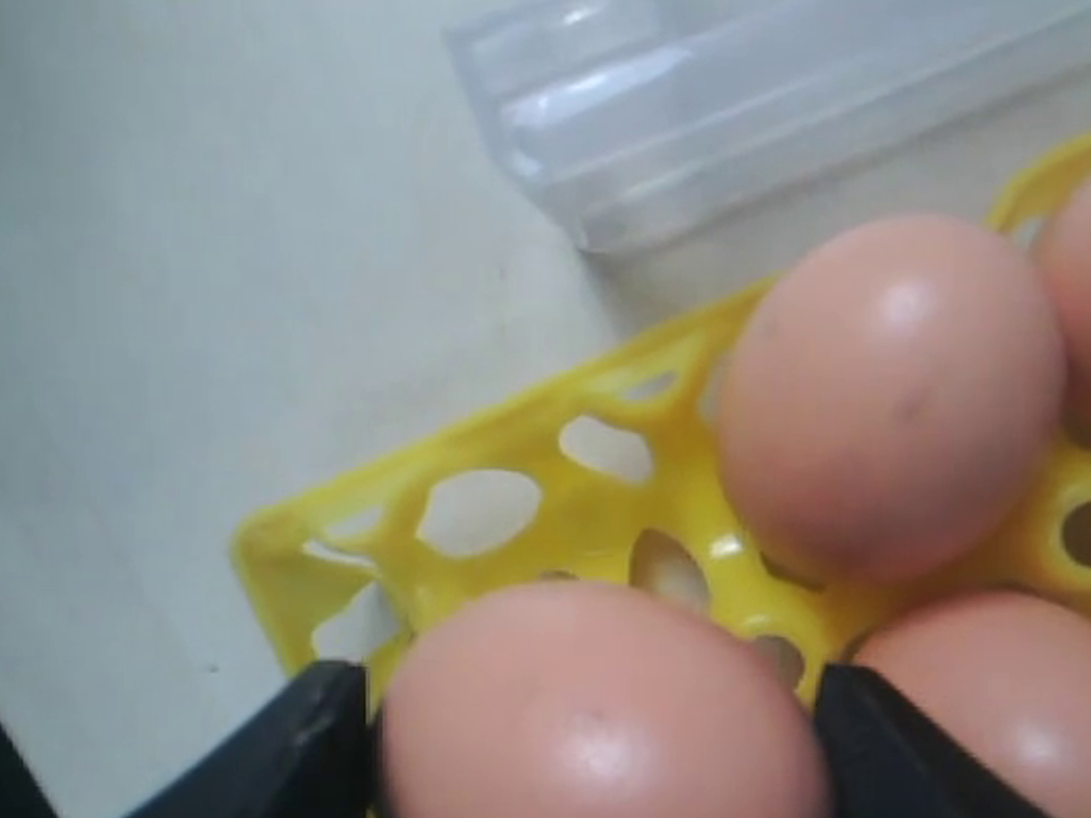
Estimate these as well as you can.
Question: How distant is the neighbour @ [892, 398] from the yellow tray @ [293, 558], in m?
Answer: 0.106 m

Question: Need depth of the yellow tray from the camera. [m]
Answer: 0.177 m

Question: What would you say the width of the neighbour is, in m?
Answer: 0.040 m

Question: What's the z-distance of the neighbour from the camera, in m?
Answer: 0.121 m

